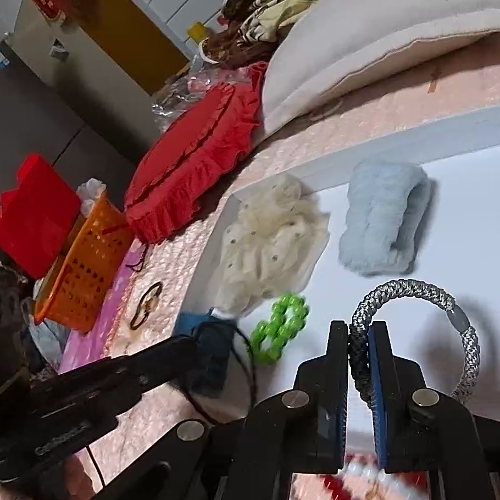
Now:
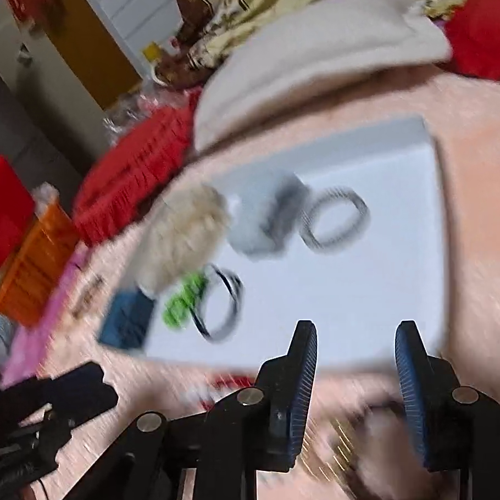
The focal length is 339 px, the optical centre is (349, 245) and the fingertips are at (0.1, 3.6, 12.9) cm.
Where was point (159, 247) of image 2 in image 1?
[234, 256]
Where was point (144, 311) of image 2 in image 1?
[220, 340]
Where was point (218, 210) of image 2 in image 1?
[310, 209]
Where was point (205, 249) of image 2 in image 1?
[297, 260]
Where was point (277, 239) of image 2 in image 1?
[408, 254]
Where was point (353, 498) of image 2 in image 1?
out of view
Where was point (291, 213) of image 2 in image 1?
[421, 217]
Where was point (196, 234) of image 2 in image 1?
[284, 241]
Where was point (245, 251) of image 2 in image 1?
[360, 269]
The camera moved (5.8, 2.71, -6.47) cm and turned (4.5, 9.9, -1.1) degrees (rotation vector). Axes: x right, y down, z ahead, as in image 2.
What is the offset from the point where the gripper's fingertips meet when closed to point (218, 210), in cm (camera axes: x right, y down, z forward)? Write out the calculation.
In image 1: (310, 209)
Lens distortion: too large to triangulate
Depth ≈ 33.4 cm
Right of the camera ≈ -13.7 cm
Down from the camera ≈ -3.7 cm
Offset = (right, down, depth) - fingertips = (-13.7, -3.7, 33.4) - (0.1, 3.6, 12.9) = (-13.8, -7.3, 20.5) cm
Between the fingers? no
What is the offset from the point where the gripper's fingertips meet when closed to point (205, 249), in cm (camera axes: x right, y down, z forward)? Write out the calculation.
In image 1: (297, 260)
Lens distortion: small
Corrected for the turn = (297, 260) rotated by (-4.5, -9.9, 1.1) degrees = (234, 286)
Parallax in y = 286 - 249 = 37 px
Pixels from centre = 286 - 245 = 41 px
Depth = (focal length × move down - pixels from centre × move ahead) / parallax = (339 × 2.71 - 41 × (-6.47)) / 37 = (918.69 - (-265.27)) / 37 = 1183.96 / 37 = 32.0 cm
Right of the camera ≈ -14.5 cm
Down from the camera ≈ 0.3 cm
Offset = (right, down, depth) - fingertips = (-14.5, 0.3, 32.0) - (0.1, 3.6, 12.9) = (-14.6, -3.3, 19.1) cm
Between the fingers? no
